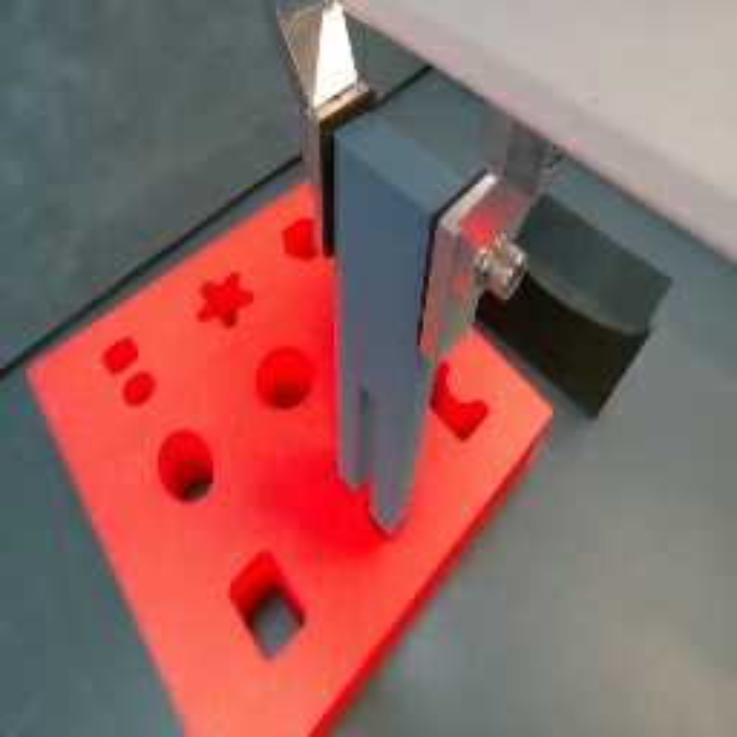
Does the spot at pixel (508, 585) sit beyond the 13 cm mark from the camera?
yes
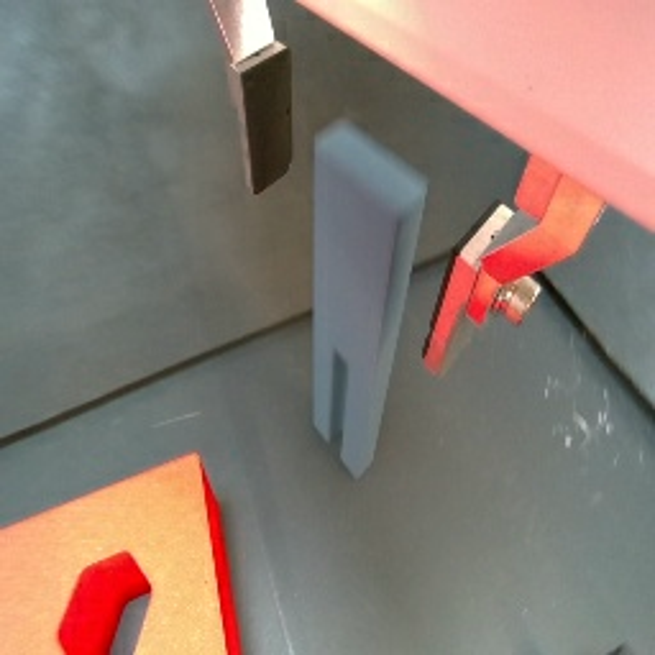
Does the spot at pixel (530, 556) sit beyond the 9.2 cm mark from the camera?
yes
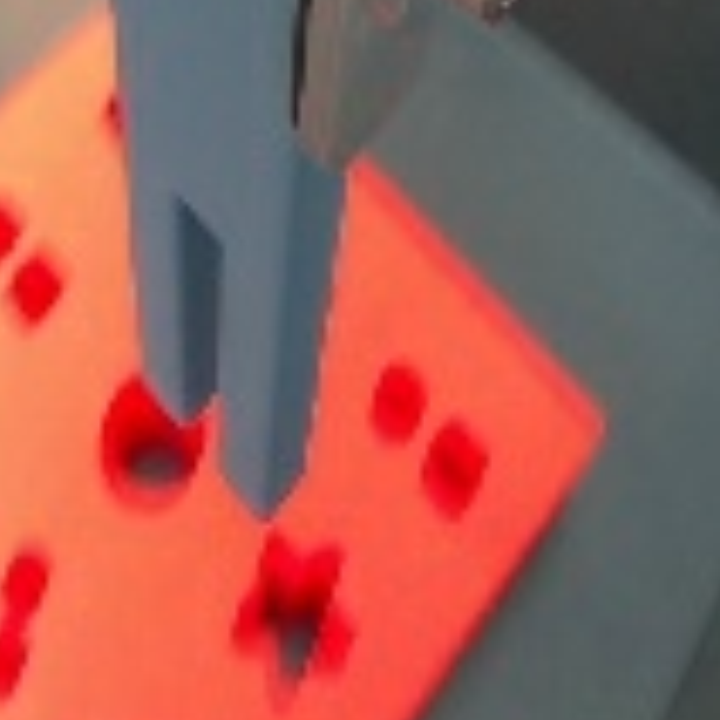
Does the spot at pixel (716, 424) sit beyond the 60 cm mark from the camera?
no
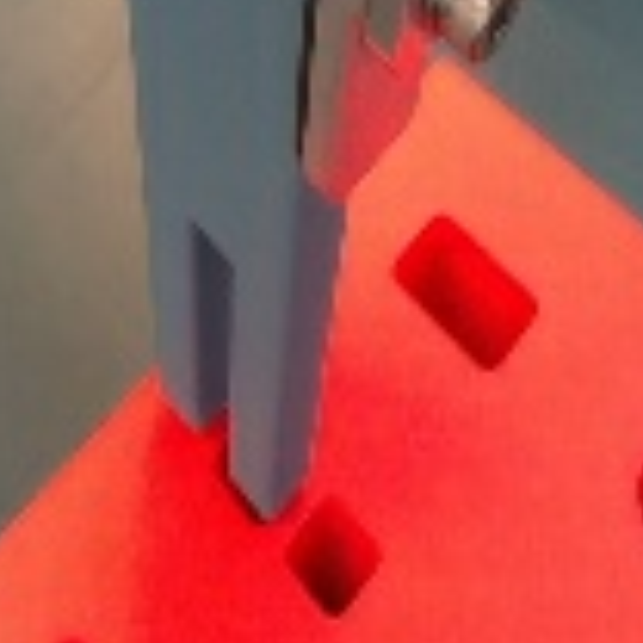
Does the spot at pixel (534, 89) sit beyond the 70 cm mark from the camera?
no
